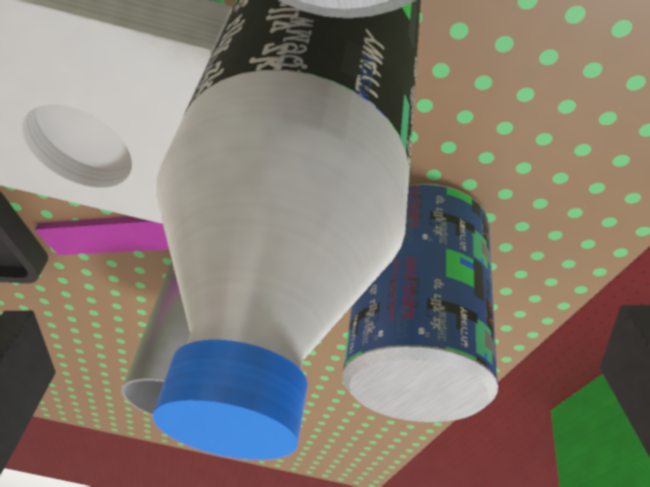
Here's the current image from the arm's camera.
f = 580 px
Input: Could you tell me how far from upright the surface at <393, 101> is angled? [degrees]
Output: 0
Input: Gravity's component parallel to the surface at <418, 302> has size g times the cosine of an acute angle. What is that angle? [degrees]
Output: 0
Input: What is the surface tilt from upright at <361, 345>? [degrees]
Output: 0
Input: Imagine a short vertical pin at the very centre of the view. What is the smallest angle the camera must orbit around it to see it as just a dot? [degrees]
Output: 51
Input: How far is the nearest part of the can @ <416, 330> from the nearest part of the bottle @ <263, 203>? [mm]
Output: 84
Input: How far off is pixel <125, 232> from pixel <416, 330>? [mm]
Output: 221
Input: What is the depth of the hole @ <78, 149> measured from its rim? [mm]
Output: 15
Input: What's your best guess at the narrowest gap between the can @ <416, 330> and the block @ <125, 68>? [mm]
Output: 89
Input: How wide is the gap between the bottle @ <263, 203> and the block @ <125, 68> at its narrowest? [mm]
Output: 17
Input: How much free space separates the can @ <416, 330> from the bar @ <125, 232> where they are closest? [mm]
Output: 125
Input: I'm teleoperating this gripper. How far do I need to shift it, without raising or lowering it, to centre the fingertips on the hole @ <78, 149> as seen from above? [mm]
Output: 177
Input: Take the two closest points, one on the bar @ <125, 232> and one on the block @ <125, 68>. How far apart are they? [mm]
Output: 34
